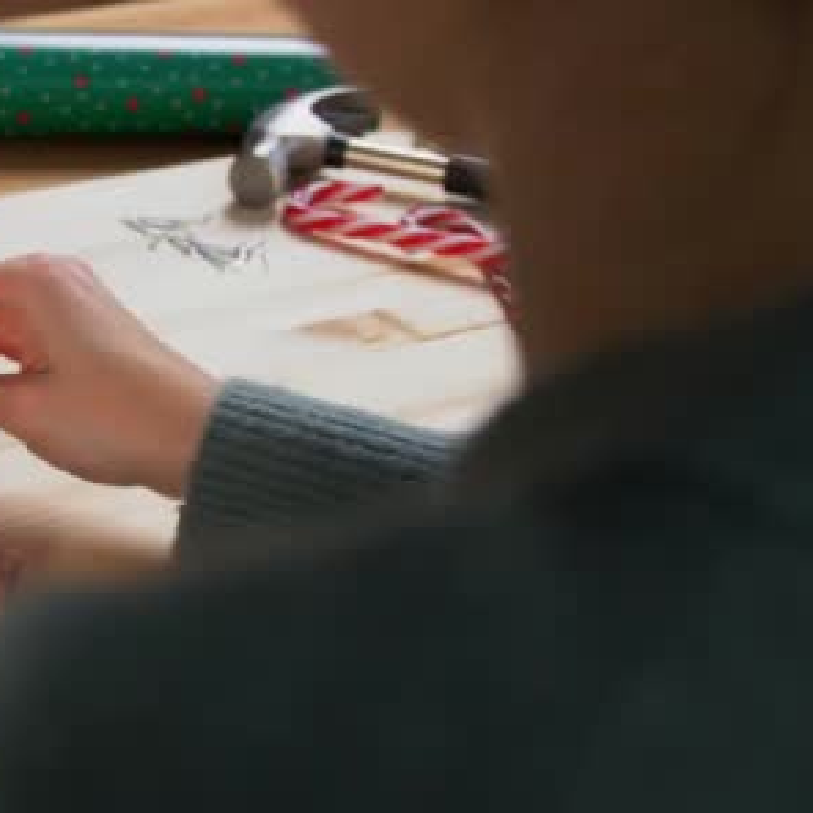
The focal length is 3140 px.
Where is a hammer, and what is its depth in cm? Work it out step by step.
Location: (336, 146)
Edges: (243, 141), (487, 166)
Span in pixels = √((487 − 243)² + (166 − 141)²) = 245 px
True span ≈ 18.2 cm
Depth = focal length × true span ÷ span in pixels = 3140 × 18.2 ÷ 245 = 233.3 cm
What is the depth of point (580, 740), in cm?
123.7
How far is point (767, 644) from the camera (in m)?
1.235
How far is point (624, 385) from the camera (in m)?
1.262
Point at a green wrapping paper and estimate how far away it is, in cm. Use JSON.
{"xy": [94, 81], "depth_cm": 242.4}
